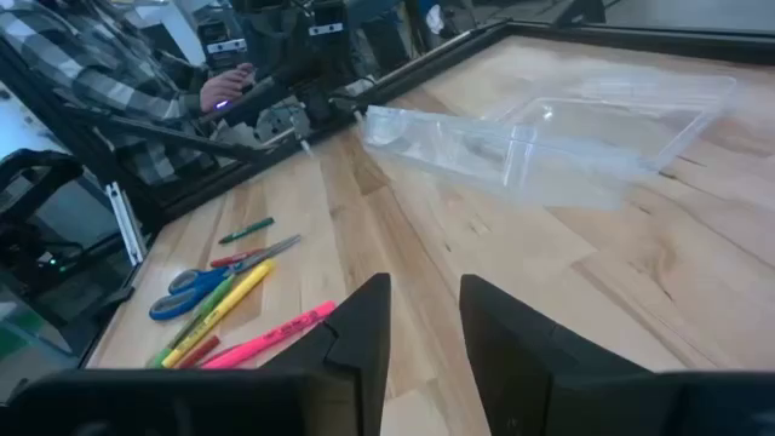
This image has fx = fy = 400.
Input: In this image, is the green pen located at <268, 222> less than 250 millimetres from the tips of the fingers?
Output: No.
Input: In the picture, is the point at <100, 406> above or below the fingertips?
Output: Below.
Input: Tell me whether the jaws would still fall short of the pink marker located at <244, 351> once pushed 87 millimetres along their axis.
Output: Yes.
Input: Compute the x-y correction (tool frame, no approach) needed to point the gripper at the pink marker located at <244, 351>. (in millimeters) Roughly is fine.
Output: left 131, down 159
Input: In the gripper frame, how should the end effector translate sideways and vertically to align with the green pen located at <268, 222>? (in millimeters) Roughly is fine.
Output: left 172, down 127
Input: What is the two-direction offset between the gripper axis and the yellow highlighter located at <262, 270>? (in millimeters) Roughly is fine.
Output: left 146, down 139
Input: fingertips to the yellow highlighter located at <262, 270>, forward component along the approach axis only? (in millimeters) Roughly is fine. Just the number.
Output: 277
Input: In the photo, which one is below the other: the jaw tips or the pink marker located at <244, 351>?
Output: The pink marker located at <244, 351>.
